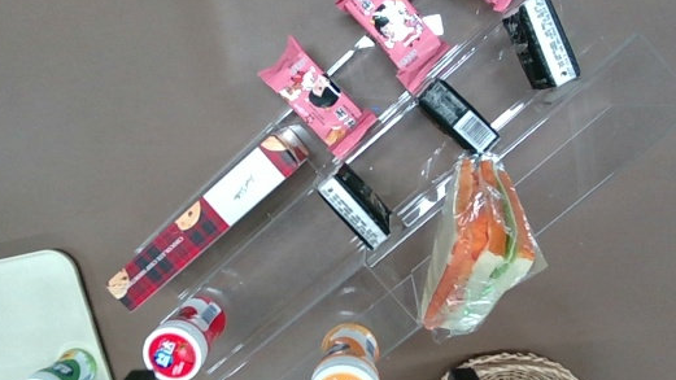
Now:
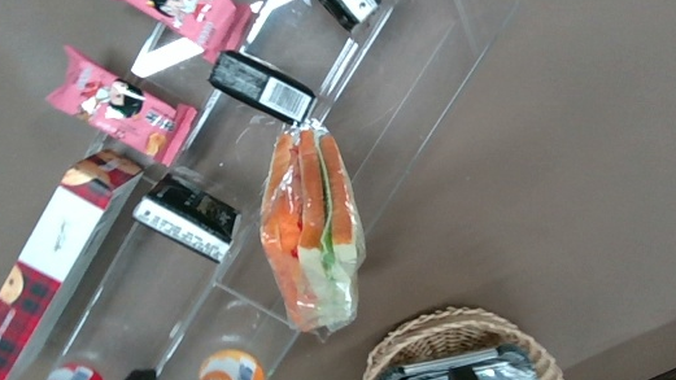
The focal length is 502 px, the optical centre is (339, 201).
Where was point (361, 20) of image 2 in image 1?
[558, 85]
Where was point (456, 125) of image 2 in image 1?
[585, 193]
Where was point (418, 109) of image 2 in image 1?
[556, 170]
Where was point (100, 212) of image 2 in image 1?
[282, 178]
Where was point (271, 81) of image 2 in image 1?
[468, 113]
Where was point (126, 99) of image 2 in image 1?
[325, 92]
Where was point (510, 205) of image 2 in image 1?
[613, 279]
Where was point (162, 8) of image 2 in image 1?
[381, 28]
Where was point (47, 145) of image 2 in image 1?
[233, 111]
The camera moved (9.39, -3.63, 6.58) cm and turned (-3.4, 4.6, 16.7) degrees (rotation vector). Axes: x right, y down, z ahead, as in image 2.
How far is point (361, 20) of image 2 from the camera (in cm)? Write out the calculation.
In image 1: (558, 85)
Lens distortion: small
With the camera's turn undone = (558, 85) rotated by (3.4, -4.6, -16.7) degrees = (470, 5)
Disparity in x = 470 - 361 = 109 px
Pixels from centre = 470 - 339 = 131 px
Depth = (focal length · move right - pixels from centre · move ahead) / disparity = (502 · 9.39 - 131 · 6.58) / 109 = (4713.78 - 861.98) / 109 = 3851.8 / 109 = 35.3 cm
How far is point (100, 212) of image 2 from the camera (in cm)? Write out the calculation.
In image 1: (282, 178)
Lens distortion: small
With the camera's turn undone = (282, 178) rotated by (3.4, -4.6, -16.7) degrees = (232, 172)
Disparity in x = 232 - 100 = 132 px
Pixels from centre = 232 - 339 = -107 px
Depth = (focal length · move right - pixels from centre · move ahead) / disparity = (502 · 9.39 - (-107) · 6.58) / 132 = (4713.78 - (-704.06)) / 132 = 5417.84 / 132 = 41.0 cm
